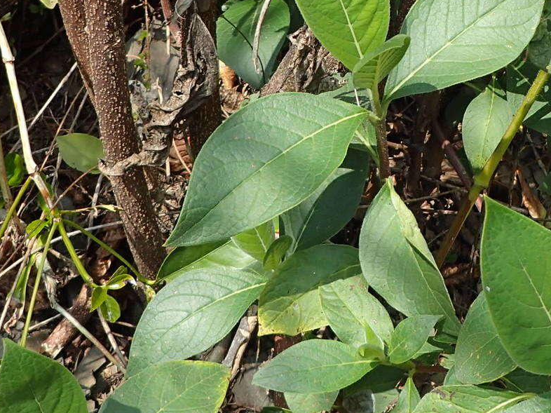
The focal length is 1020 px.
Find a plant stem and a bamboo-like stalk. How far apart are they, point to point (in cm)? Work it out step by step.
Plant stem: at (491, 166), depth ≈ 63.5 cm
Bamboo-like stalk: at (105, 5), depth ≈ 59.6 cm
Offset in the image plane ≈ 24.8 cm
Depth offset = 63.5 - 59.6 = 3.9 cm
Distance = √(offset in the image plane² + depth offset²) = √(24.8² + 3.9²) = 25.1 cm
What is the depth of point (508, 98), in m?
0.65
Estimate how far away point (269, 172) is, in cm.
51.7
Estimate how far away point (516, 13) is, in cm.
54.8
